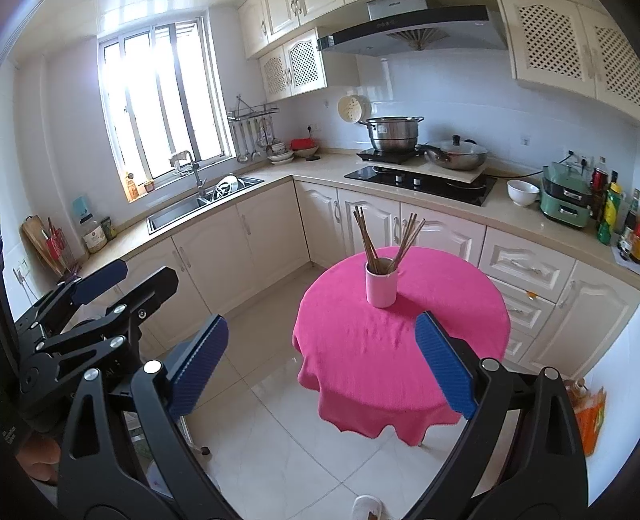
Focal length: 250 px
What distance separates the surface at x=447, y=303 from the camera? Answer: Depth: 581 mm.
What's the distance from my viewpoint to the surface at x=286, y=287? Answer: It's about 1832 mm away.
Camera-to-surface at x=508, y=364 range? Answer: About 896 mm from the camera.
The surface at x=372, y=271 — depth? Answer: About 611 mm.
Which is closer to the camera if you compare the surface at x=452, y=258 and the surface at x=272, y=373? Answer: Closer: the surface at x=452, y=258
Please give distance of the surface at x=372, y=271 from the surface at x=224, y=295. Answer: They're about 1198 mm apart.
